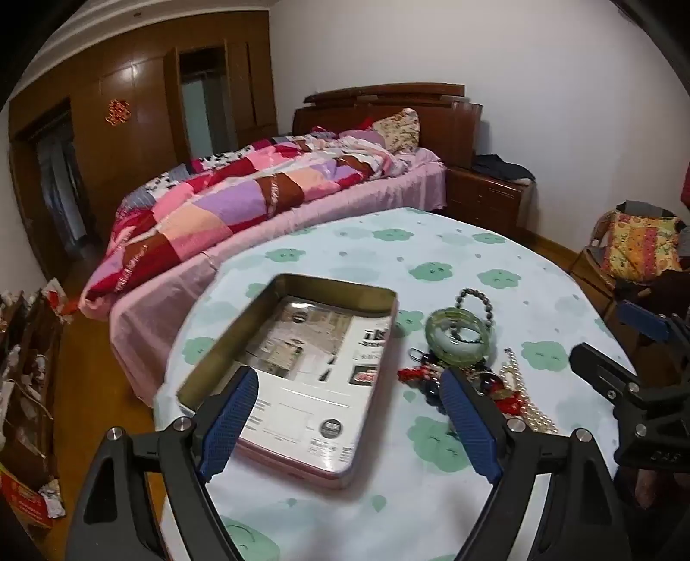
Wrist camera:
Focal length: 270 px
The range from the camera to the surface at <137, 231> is 84 centimetres.
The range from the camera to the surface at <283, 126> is 292 centimetres.
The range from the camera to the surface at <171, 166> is 229 centimetres.
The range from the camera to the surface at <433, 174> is 142 centimetres.
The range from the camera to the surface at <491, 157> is 145 centimetres.
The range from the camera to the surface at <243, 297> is 34 centimetres.
